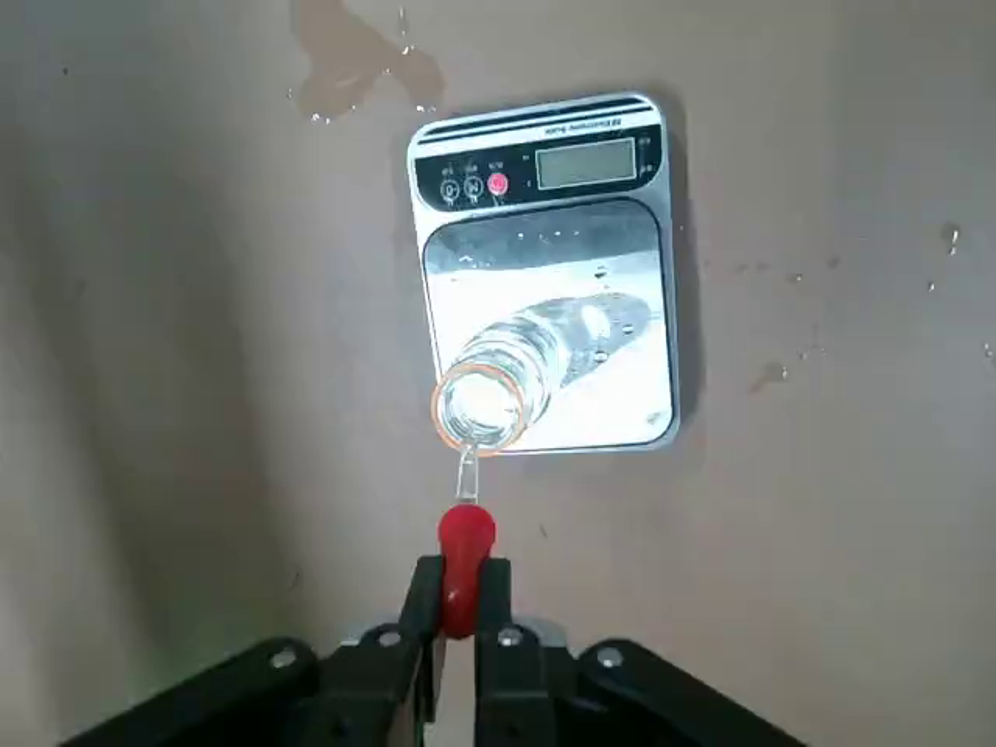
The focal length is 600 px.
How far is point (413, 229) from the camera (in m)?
0.383
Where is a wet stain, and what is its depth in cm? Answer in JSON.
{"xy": [350, 70], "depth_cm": 36.5}
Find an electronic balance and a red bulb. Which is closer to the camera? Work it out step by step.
Electronic balance: at (545, 162), depth ≈ 33.7 cm
Red bulb: at (462, 543), depth ≈ 15.4 cm
Comparison: 15.4 < 33.7
Answer: red bulb
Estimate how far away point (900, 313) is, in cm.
33.8
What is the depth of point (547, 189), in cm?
34.0
